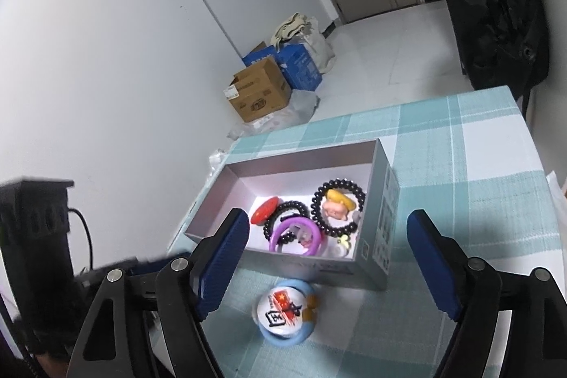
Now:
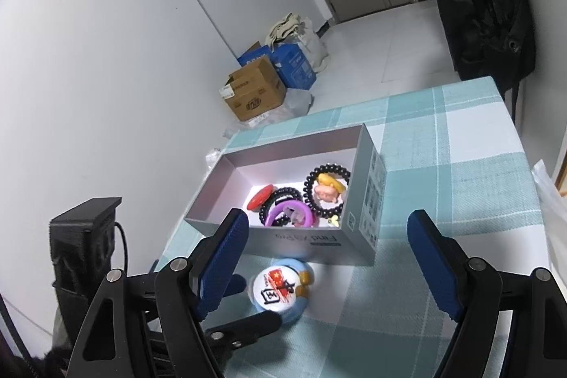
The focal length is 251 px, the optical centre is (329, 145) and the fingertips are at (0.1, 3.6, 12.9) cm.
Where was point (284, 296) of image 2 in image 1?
[290, 319]
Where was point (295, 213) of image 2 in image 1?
[301, 231]
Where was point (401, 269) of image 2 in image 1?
[414, 295]
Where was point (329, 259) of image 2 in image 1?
[338, 282]
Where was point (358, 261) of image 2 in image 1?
[369, 286]
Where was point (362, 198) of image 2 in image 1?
[377, 222]
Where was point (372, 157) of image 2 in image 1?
[386, 175]
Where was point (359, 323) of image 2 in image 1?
[369, 349]
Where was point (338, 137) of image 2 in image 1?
[351, 151]
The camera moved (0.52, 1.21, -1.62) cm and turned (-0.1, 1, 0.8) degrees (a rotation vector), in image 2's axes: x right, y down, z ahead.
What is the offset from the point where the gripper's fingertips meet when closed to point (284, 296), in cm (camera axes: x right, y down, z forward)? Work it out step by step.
Match in image 1: (290, 319)
Lens distortion: too large to triangulate
Depth ≈ 17.1 cm
Right of the camera ≈ -3.6 cm
Down from the camera ≈ 12.0 cm
Offset = (right, down, depth) − fingertips = (-3.6, 12.0, 17.1) − (0.1, 3.6, 12.9) = (-3.7, 8.4, 4.2) cm
If I closed now, would that point be between the fingertips? no
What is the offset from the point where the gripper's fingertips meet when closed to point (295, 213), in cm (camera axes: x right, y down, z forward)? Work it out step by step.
Match in image 1: (301, 231)
Lens distortion: too large to triangulate
Depth ≈ 22.5 cm
Right of the camera ≈ -3.2 cm
Down from the camera ≈ 6.3 cm
Offset = (right, down, depth) − fingertips = (-3.2, 6.3, 22.5) − (0.1, 3.6, 12.9) = (-3.3, 2.7, 9.6) cm
If I closed now, would that point be between the fingertips? no
